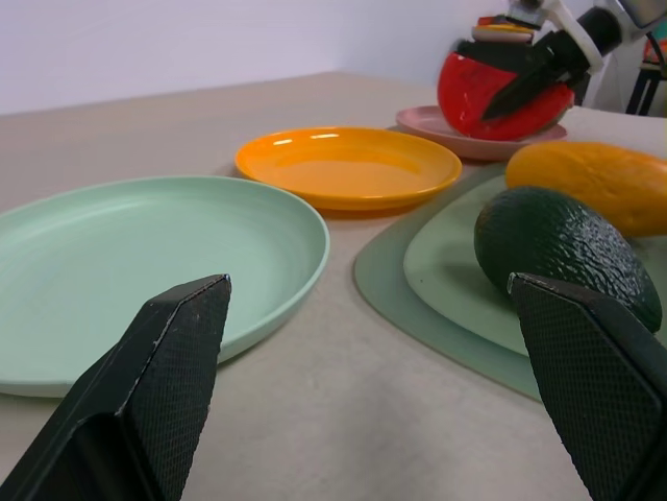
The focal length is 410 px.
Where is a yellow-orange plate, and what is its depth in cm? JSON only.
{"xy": [348, 164], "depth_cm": 37.3}
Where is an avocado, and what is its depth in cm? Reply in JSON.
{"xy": [563, 256], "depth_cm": 16.0}
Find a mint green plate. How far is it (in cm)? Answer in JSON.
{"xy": [134, 260], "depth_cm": 22.1}
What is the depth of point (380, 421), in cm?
13.8
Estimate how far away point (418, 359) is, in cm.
16.3
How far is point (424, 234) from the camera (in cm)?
24.5
